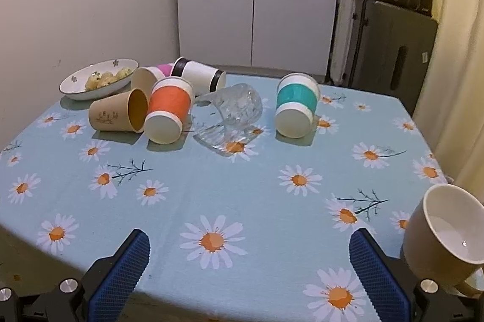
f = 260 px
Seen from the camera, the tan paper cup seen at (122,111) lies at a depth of 34.9 cm.
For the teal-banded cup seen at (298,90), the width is 6.0 cm.
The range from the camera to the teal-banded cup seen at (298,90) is 38.5 cm.
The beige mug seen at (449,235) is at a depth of 22.3 cm.
